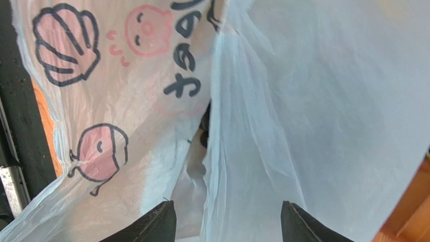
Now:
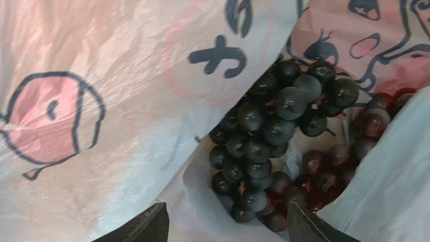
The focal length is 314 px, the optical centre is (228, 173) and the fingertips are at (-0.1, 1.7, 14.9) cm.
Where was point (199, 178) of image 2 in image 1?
[199, 171]
